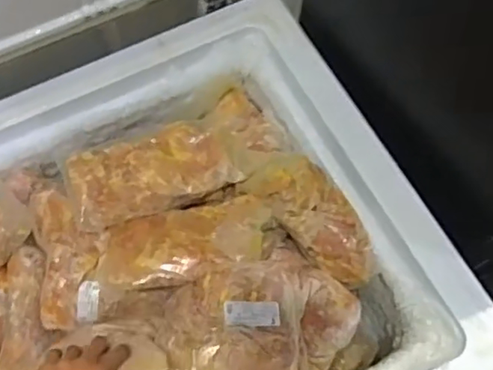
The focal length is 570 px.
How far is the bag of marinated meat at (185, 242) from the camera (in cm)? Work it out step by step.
Opposite edges: (101, 256), (270, 222)
Real size ≈ 25.7 cm
Apparent size = √((270 - 101)² + (256 - 222)²) = 172 px
Depth = focal length × real size / apparent size = 570 × 25.7 / 172 = 85.2 cm
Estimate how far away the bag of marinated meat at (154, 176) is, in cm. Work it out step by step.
Opposite edges: (73, 197), (230, 147)
Real size ≈ 25.4 cm
Apparent size = √((230 - 73)² + (197 - 147)²) = 165 px
Depth = focal length × real size / apparent size = 570 × 25.4 / 165 = 87.7 cm
